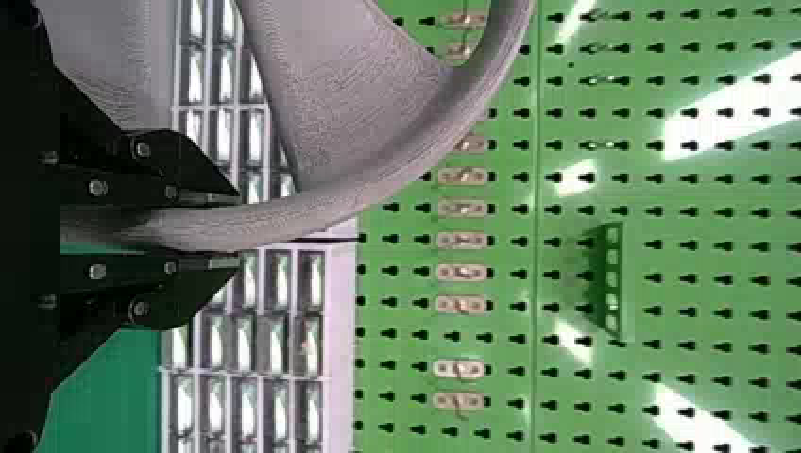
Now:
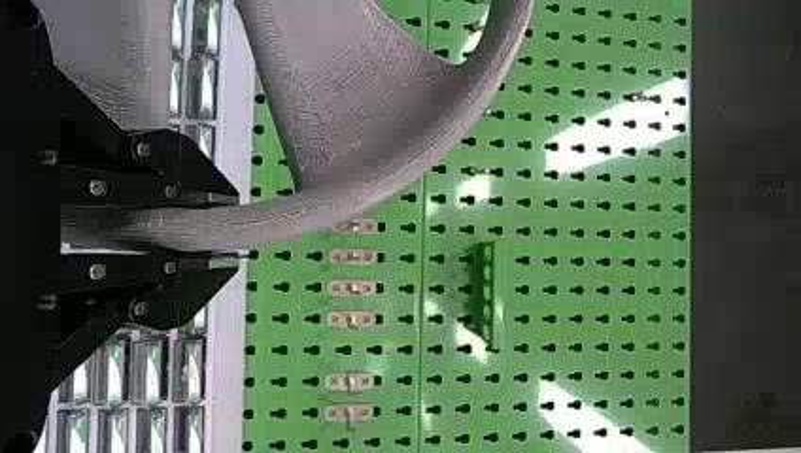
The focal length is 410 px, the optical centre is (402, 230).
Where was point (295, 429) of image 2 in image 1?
[404, 413]
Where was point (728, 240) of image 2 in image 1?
out of view
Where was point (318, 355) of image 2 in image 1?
[426, 340]
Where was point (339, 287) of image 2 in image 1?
[447, 272]
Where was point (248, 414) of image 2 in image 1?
[358, 394]
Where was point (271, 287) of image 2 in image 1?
[379, 270]
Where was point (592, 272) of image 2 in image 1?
[744, 259]
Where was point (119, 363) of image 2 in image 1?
[248, 335]
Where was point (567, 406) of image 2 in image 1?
[712, 415]
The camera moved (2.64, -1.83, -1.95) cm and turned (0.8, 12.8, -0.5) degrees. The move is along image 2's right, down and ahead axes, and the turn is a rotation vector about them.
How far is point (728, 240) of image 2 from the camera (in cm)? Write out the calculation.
Same point in image 1: out of view, so can't triangulate
Depth: about 173.6 cm
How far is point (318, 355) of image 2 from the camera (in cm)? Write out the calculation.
Same point in image 1: (426, 340)
Lens distortion: small
With the camera's turn undone = (426, 340) rotated by (-0.8, -12.8, 0.5) degrees = (333, 347)
Parallax in x = 333 - 318 = 15 px
Pixels from centre = 333 - 402 = -69 px
Depth = (focal length * move right - pixels from centre * move ahead) / parallax = (410 * 2.64 - (-69) * (-1.95)) / 15 = (1082.4 - 134.55) / 15 = 947.85 / 15 = 63.2 cm
